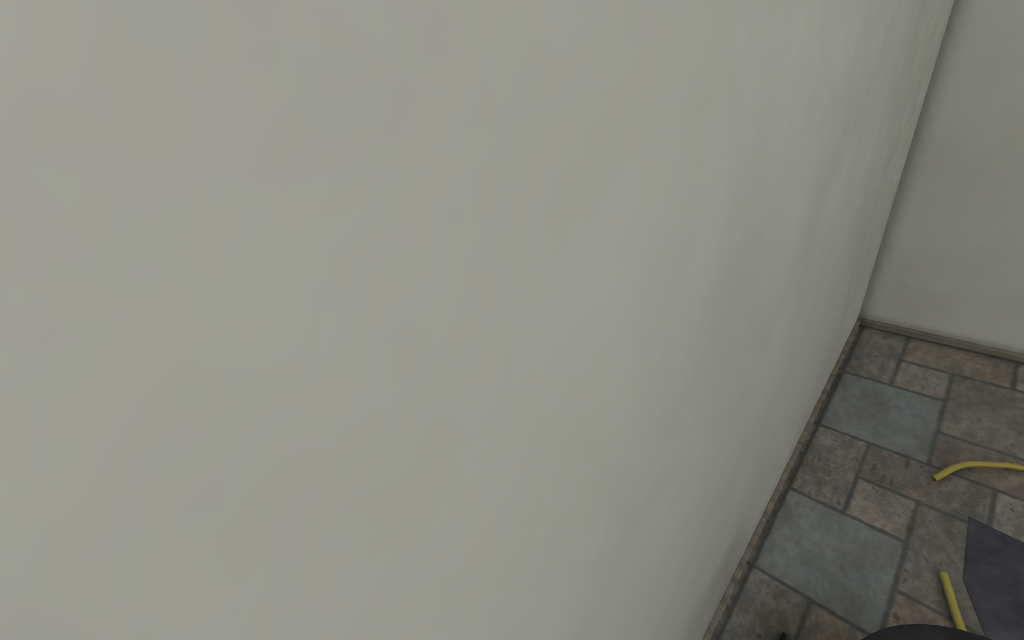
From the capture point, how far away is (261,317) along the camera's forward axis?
0.112 m

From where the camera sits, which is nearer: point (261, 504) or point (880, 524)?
point (261, 504)

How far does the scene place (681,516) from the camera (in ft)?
1.602

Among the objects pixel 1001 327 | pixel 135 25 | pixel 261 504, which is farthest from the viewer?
pixel 1001 327

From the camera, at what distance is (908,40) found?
2.211 feet

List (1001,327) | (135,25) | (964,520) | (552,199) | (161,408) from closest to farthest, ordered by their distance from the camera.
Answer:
(135,25) < (161,408) < (552,199) < (964,520) < (1001,327)

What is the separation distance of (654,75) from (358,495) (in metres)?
0.222

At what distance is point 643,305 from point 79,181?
248 millimetres

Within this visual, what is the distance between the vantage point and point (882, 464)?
1108 millimetres

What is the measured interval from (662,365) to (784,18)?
0.255 metres

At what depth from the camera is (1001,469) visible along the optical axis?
1.035 metres

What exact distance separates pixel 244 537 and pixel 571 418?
162 millimetres

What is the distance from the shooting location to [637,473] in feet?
1.135

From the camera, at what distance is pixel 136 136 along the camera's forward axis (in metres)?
0.086

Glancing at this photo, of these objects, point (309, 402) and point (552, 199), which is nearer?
point (309, 402)

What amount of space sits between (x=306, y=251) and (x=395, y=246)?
0.087 feet

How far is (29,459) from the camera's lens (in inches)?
3.46

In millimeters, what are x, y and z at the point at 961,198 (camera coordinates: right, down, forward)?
(1152, -311, 1117)

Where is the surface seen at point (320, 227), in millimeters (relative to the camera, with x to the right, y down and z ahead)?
(-51, -25, 116)

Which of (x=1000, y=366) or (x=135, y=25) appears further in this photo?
(x=1000, y=366)

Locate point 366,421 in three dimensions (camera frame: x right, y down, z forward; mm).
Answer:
(-48, 34, 144)

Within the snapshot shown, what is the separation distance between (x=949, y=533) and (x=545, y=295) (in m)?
1.316

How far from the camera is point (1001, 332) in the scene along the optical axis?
48.31 inches
